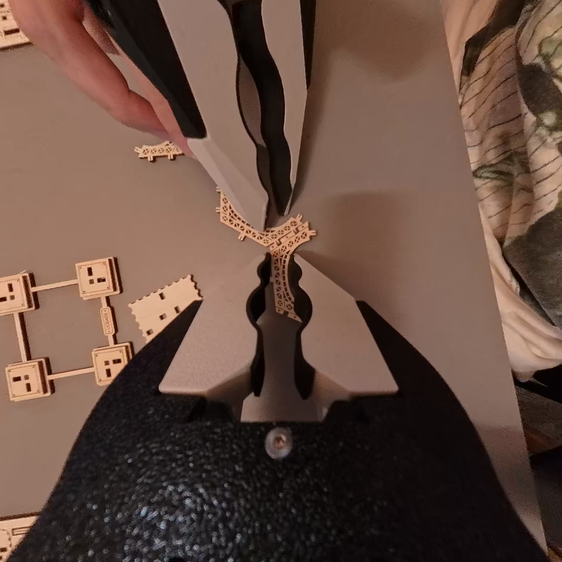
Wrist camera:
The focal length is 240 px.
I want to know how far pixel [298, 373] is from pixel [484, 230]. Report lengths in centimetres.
About 20.3 cm.
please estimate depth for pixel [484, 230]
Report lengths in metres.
Roughly 0.186 m from the viewpoint.
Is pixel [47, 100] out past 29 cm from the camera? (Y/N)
N
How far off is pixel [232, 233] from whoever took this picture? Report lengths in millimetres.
Around 162 mm.
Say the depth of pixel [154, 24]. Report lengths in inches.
2.7 in or so.
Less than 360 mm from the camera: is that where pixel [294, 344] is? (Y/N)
Y
